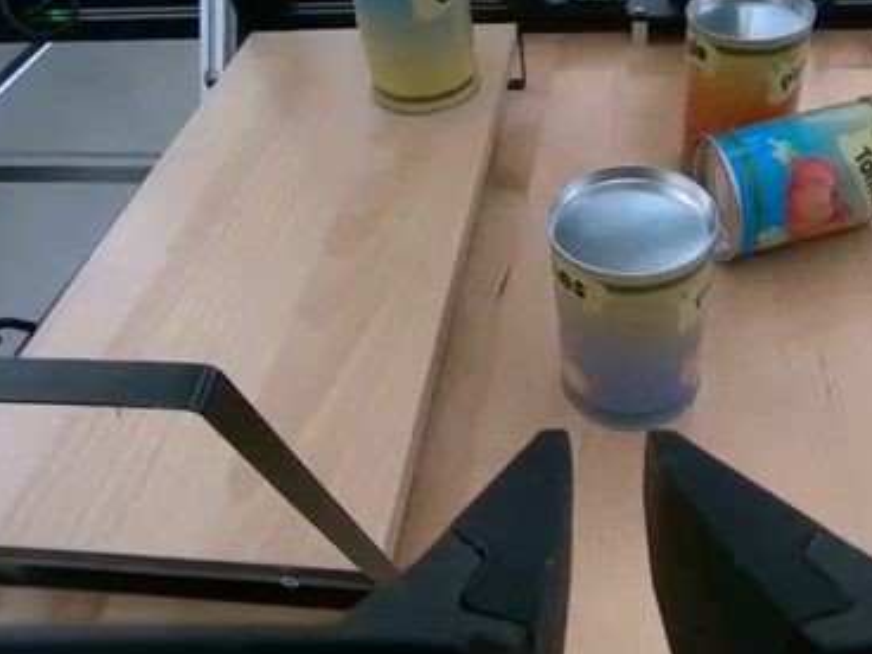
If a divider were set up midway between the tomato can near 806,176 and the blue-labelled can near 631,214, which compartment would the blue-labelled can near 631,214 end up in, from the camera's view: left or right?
left

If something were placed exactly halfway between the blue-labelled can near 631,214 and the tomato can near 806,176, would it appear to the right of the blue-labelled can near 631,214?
yes

